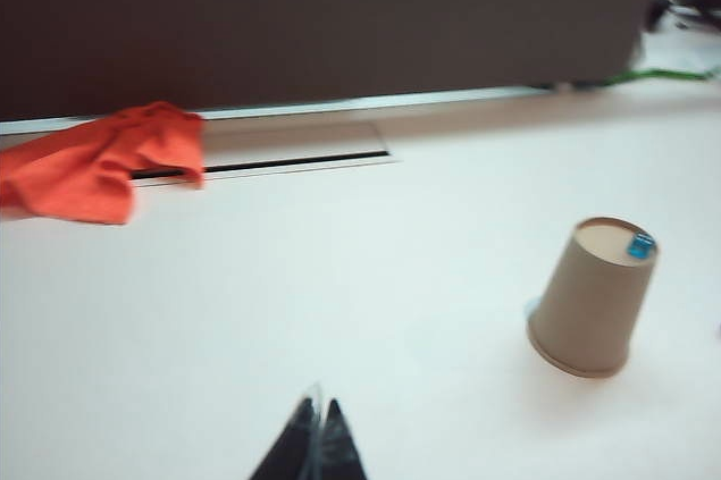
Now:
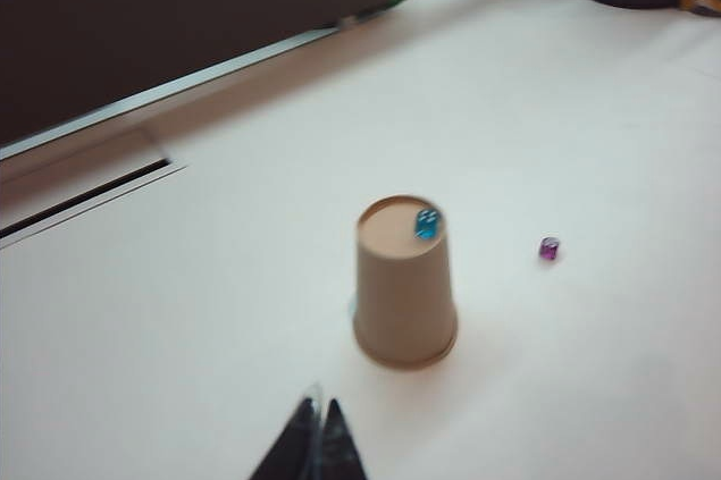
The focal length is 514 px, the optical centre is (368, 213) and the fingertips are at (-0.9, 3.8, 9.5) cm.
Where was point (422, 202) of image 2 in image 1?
[640, 230]
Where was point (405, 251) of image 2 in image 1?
[616, 259]
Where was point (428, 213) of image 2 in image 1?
[644, 237]
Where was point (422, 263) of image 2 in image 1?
[628, 276]
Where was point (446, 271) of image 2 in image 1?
[640, 299]
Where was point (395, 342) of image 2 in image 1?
[570, 343]
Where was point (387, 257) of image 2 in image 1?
[599, 257]
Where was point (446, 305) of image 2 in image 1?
[628, 331]
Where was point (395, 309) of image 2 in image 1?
[585, 310]
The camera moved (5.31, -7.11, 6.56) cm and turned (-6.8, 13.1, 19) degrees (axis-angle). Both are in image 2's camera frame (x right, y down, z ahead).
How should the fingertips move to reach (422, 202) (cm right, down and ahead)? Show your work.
Same point in image 1: (640, 230)
Lens distortion: small
Without the rotation = (640, 230) rotated by (6.8, -13.1, -19) degrees = (490, 106)
Shift in y = 106 - 202 = -96 px
Pixels from centre = 106 - 213 = -107 px
Depth = (focal length × move down - pixels from centre × move ahead) / shift = (514 × (-7.11) - (-107) × 6.56) / (-96) = (-3654.54 - (-701.92)) / (-96) = -2952.62 / (-96) = 30.8 cm
Right of the camera = (x - centre x) × depth / focal length = (422 - 368) × 30.8 / 514 = 3.2 cm
Down from the camera = (y - centre y) × depth / focal length = (202 - 213) × 30.8 / 514 = -0.7 cm
From the fingertips = (right, down, depth) - fingertips = (3.2, -0.7, 30.8) - (-0.9, 3.8, 9.5) = (4.1, -4.5, 21.3) cm
Between the fingers? no
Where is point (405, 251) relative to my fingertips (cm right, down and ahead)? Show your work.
Same point in image 1: (616, 259)
Lens distortion: small
Without the rotation = (616, 259) rotated by (6.8, -13.1, -19) degrees = (478, 139)
Shift in y = 139 - 251 = -112 px
Pixels from centre = 139 - 213 = -74 px
Depth = (focal length × move down - pixels from centre × move ahead) / shift = (514 × (-7.11) - (-74) × 6.56) / (-112) = (-3654.54 - (-485.44)) / (-112) = -3169.1 / (-112) = 28.3 cm
Right of the camera = (x - centre x) × depth / focal length = (405 - 368) × 28.3 / 514 = 2.0 cm
Down from the camera = (y - centre y) × depth / focal length = (251 - 213) × 28.3 / 514 = 2.1 cm
From the fingertips = (right, down, depth) - fingertips = (2.0, 2.1, 28.3) - (-0.9, 3.8, 9.5) = (2.9, -1.7, 18.8) cm
Between the fingers? no
